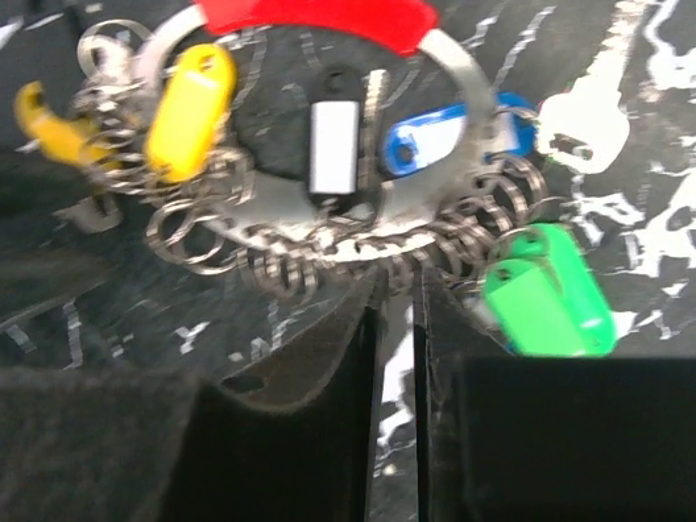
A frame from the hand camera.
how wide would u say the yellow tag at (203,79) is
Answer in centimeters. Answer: 2.0 cm
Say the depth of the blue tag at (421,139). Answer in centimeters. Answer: 18.4 cm
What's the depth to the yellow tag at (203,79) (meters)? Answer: 0.188 m
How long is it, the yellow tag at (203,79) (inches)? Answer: 1.9 in
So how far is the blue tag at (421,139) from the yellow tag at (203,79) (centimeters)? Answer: 7.5 cm
